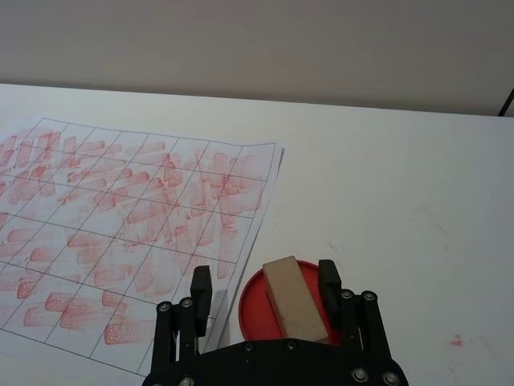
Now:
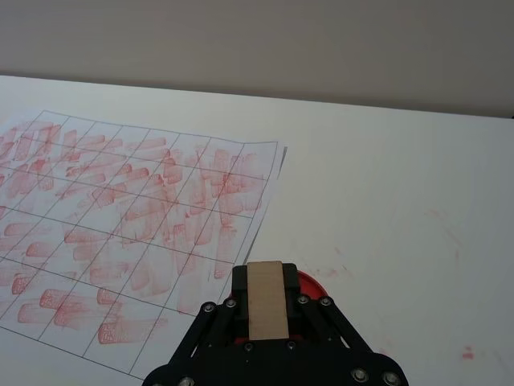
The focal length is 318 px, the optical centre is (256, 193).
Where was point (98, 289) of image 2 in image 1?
[102, 291]
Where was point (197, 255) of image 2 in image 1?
[200, 255]
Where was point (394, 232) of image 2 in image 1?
[391, 228]
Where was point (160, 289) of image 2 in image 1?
[164, 290]
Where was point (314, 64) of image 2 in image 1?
[309, 67]
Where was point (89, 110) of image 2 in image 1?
[88, 117]
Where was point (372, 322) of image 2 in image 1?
hidden
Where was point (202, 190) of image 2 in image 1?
[203, 192]
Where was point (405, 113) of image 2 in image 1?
[398, 113]
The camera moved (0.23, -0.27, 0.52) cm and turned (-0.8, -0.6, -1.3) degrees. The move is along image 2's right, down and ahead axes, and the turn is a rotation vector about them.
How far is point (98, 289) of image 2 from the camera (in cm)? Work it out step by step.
Same point in image 1: (102, 291)
Lens distortion: small
With the camera's turn undone = (102, 291) rotated by (0.8, 0.6, 1.3) degrees = (105, 282)
Shift in x = 105 − 98 = 7 px, too small to triangulate
Depth ≈ 20.6 cm
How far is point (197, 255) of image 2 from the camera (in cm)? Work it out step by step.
Same point in image 1: (200, 255)
Lens distortion: small
With the camera's turn undone = (200, 255) rotated by (0.8, 0.6, 1.3) degrees = (202, 249)
Shift in y = 249 − 255 = -6 px, too small to triangulate
Depth ≈ 21.8 cm
